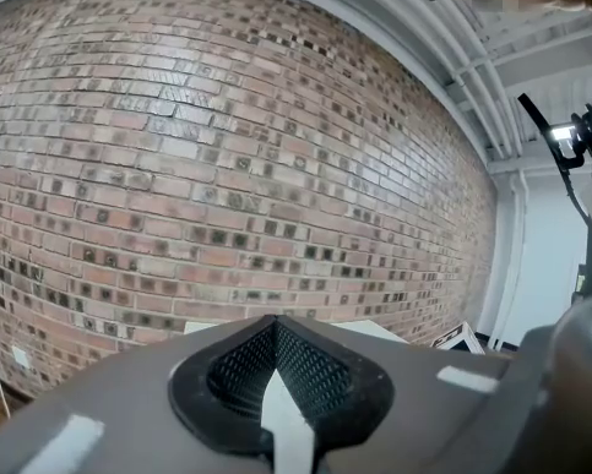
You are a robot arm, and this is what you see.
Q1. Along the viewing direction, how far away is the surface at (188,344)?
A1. 7.0 cm

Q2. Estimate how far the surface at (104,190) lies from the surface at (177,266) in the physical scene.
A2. 31.9 cm

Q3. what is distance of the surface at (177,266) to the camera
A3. 47.5 cm

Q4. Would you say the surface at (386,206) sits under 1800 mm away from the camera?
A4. Yes

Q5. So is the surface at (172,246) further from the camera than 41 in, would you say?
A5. No

